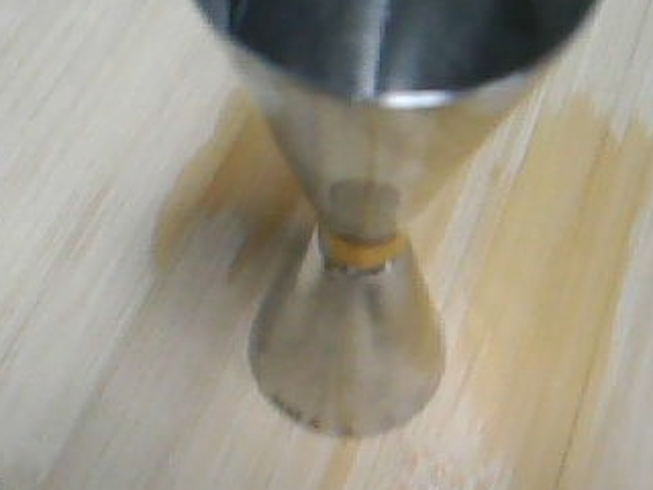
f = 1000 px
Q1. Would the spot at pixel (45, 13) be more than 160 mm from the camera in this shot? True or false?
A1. True

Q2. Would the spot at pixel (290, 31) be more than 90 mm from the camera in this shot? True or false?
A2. True

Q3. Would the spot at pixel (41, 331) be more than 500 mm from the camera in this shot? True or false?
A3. False

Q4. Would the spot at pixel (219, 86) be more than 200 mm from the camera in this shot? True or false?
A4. True

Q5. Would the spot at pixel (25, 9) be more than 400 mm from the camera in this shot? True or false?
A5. False

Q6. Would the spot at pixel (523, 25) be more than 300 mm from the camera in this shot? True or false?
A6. False

